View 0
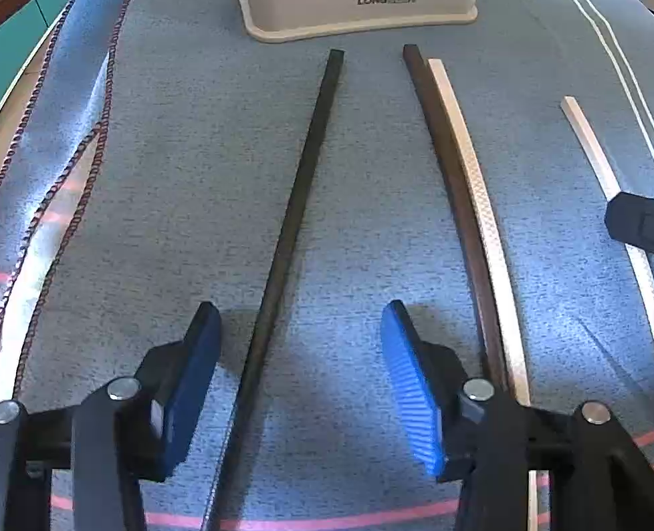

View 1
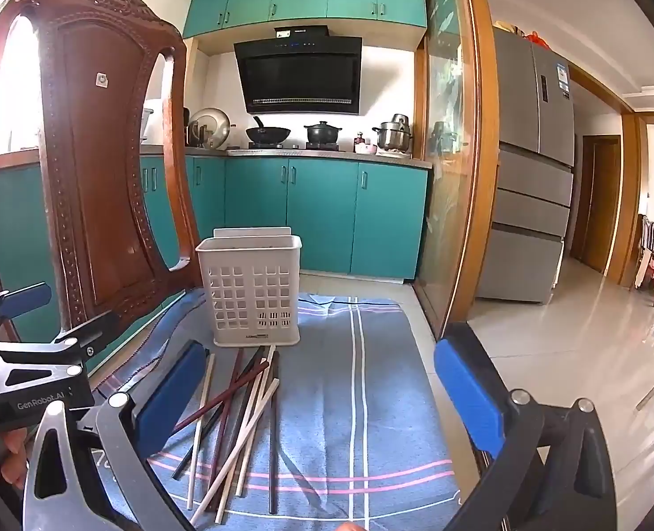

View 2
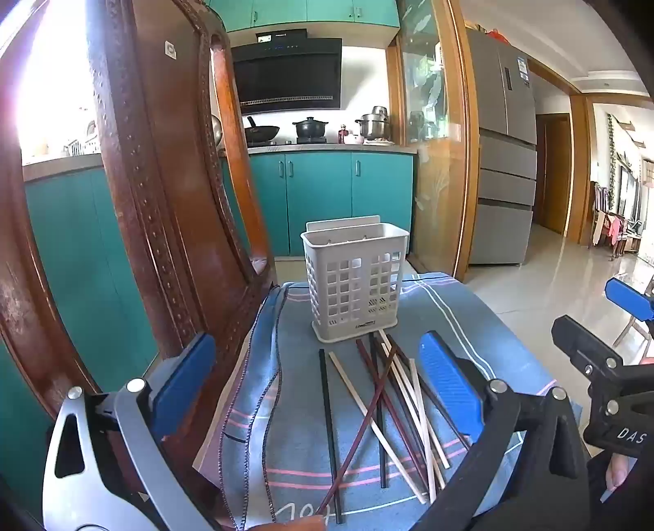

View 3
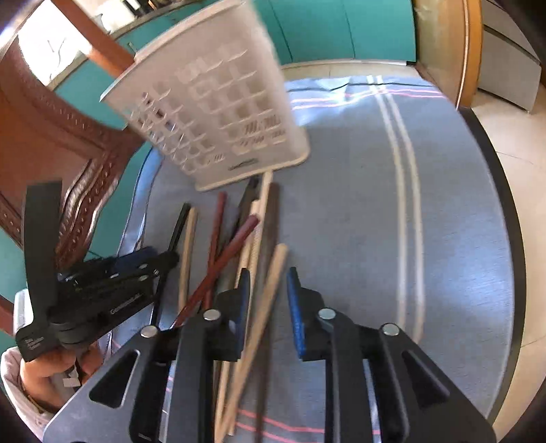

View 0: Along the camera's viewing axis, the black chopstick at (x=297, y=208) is 5 inches out.
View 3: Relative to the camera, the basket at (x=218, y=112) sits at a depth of 6 inches.
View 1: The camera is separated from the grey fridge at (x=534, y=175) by 49 inches.
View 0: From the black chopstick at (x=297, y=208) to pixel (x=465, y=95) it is 4 inches.
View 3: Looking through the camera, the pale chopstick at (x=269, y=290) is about 6 inches away.
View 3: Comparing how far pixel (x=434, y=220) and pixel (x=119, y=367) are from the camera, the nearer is pixel (x=119, y=367).
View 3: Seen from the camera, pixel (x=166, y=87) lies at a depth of 5 inches.
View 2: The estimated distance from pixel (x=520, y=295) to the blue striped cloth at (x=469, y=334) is 55 inches.
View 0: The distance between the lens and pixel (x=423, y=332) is 5 inches.
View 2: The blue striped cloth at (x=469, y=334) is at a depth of 14 inches.
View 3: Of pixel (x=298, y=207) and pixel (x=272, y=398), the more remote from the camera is pixel (x=298, y=207).
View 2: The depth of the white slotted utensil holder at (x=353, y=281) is 13 inches.
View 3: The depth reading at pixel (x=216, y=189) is 9 inches.
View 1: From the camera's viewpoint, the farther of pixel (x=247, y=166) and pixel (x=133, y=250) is pixel (x=247, y=166).
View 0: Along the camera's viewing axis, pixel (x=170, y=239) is 5 inches out.
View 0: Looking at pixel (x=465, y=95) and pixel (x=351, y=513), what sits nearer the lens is pixel (x=351, y=513).
